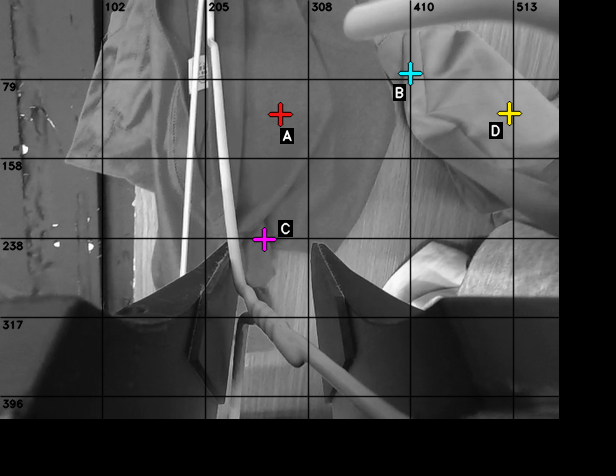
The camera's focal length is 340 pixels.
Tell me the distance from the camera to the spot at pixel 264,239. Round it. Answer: 31 centimeters
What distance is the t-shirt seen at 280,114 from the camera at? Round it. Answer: 29 centimeters
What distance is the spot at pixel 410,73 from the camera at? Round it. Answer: 32 centimeters
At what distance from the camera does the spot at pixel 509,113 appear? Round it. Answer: 31 centimeters
